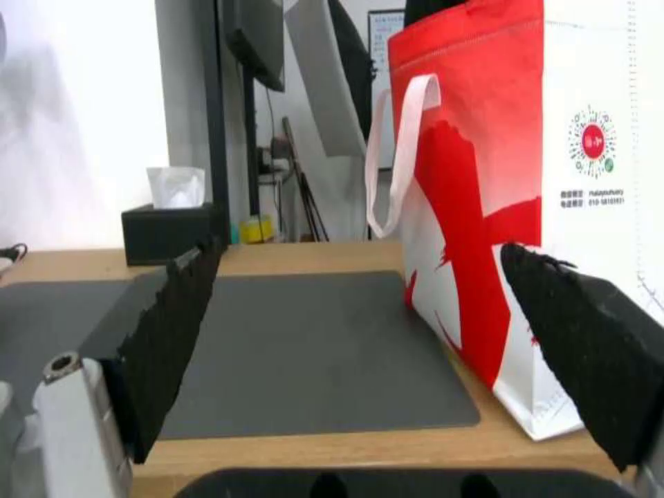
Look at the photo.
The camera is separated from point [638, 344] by 7.1 cm.
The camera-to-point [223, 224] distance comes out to 83.6 cm.
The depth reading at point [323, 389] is 36.1 cm.
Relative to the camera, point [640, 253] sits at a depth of 27.6 cm.
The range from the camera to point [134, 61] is 82.8 cm.
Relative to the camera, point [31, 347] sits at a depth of 42.8 cm.
